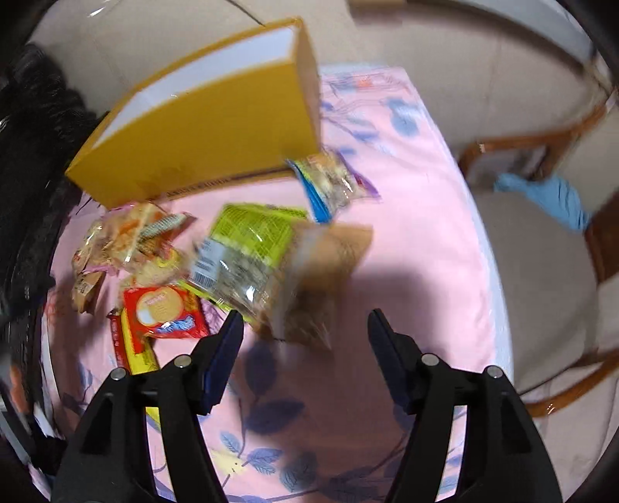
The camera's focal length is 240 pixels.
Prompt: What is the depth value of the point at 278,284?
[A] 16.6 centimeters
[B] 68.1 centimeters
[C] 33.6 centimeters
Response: A

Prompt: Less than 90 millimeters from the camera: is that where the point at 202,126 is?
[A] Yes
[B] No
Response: B

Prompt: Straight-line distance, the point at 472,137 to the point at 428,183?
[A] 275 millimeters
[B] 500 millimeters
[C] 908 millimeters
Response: B

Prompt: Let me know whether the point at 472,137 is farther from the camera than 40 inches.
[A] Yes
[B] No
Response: B

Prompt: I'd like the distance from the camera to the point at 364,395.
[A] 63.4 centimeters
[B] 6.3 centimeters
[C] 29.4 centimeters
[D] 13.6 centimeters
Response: D

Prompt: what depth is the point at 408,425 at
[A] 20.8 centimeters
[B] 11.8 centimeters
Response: B

